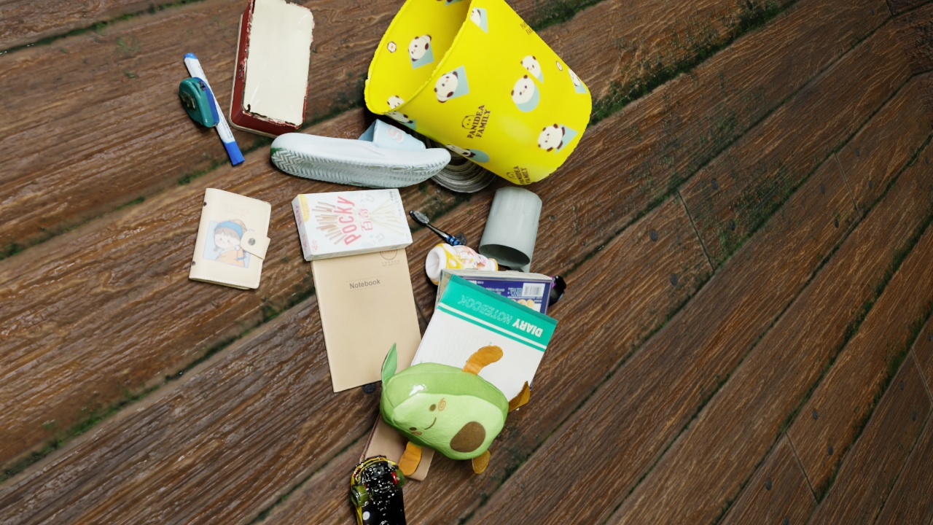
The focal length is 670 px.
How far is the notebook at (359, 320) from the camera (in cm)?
93.4
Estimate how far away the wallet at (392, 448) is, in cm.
92.2
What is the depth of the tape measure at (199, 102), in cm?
81.4
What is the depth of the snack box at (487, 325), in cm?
98.8
